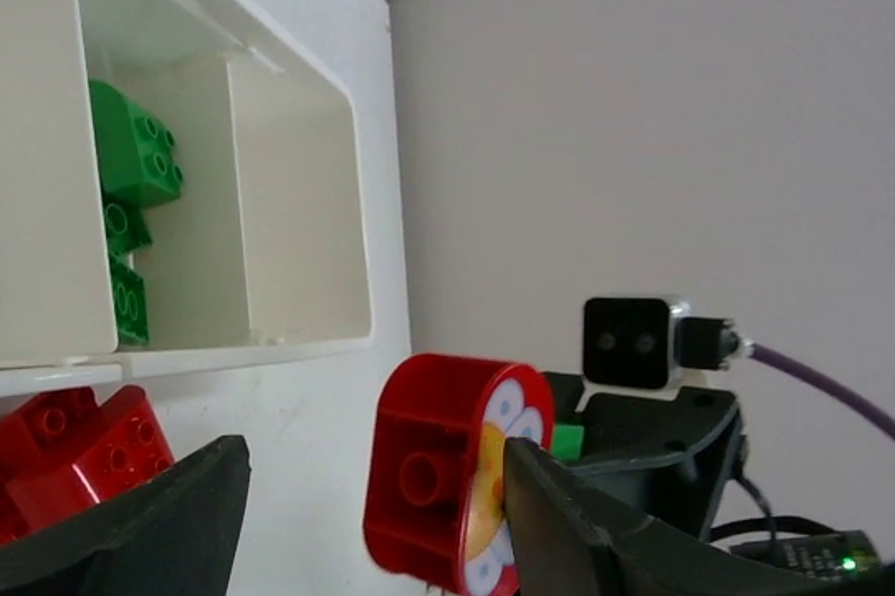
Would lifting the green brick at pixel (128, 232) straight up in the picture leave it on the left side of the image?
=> yes
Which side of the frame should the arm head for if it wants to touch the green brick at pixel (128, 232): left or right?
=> left
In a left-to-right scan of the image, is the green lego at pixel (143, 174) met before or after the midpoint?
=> before
